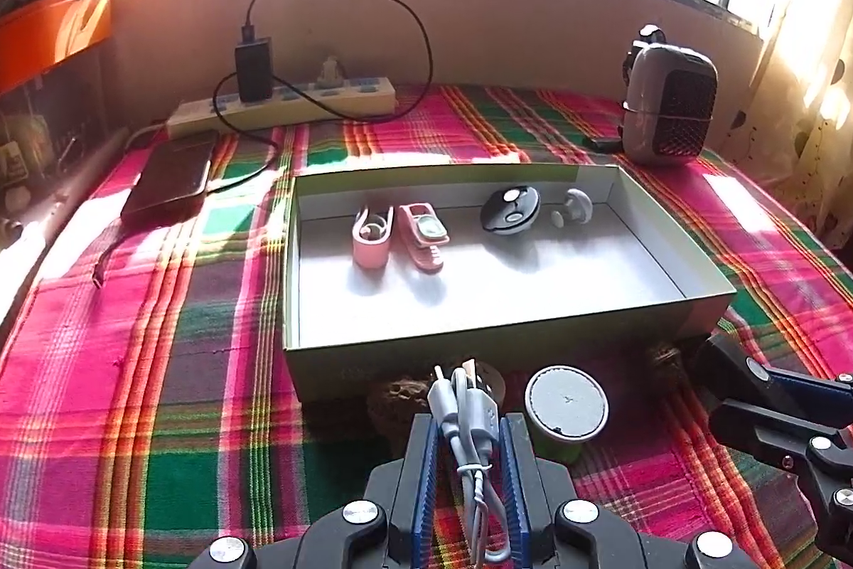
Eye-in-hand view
On the horizontal interval spanning the centers of the white knob and the power strip, which end, right or left, is the power strip at? left
If you cut the photo vertically between the dark phone and the white-topped green spool, would the white-topped green spool be on the left-hand piece? no
Suppose the power strip is to be moved into the black-and-white round gadget's column of the photo. Is the needed shift toward the left? no
If you kept only the pixel columns with index below width / 2, would the dark phone still be visible? yes
Reading the picture upward from its lower edge, which comes last, the dark phone or the white-topped green spool? the dark phone
Would the right arm have the shorter reach to the white knob, if arms stood at the photo's left and right edges? yes
